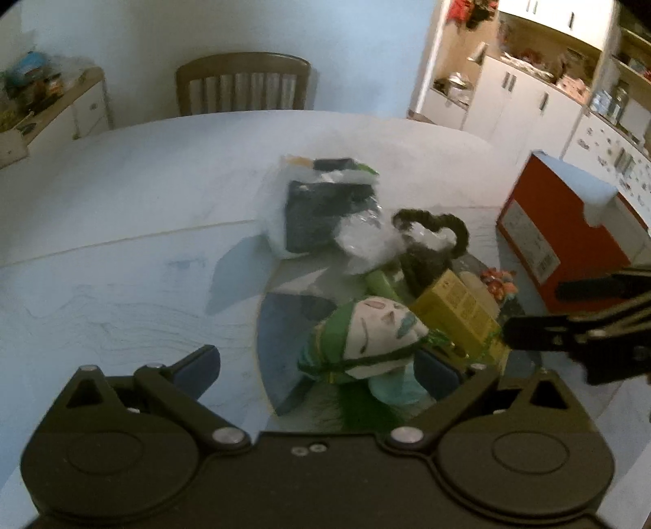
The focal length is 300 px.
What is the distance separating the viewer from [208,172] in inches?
12.30

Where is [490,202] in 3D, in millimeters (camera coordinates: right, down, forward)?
(244, -100, 383)

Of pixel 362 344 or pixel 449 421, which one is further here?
pixel 362 344

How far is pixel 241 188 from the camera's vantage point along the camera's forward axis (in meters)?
0.30

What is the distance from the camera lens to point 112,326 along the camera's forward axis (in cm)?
17.2

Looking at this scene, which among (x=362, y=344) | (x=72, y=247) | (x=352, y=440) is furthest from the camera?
(x=72, y=247)

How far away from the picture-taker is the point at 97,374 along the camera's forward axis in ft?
0.24

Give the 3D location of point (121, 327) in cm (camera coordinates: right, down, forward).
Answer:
(-14.0, 3.9, 17.3)

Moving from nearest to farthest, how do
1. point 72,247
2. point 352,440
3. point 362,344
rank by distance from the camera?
point 352,440, point 362,344, point 72,247

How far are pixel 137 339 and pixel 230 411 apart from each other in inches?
3.16

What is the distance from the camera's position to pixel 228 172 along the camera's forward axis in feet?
1.04

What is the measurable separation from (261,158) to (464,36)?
2617mm

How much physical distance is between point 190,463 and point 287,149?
38.7 centimetres

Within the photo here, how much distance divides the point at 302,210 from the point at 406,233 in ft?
0.25

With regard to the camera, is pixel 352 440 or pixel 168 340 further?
pixel 168 340

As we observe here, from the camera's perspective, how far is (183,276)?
213 mm

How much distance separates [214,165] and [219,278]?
0.574 ft

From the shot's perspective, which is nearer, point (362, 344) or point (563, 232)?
point (362, 344)

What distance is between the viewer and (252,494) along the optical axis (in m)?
0.04

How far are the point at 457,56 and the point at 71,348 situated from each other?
9.303ft

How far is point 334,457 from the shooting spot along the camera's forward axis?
0.172 feet

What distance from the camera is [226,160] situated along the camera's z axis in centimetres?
33.6

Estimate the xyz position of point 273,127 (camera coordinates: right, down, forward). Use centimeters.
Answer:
(-7.6, -22.2, 42.2)
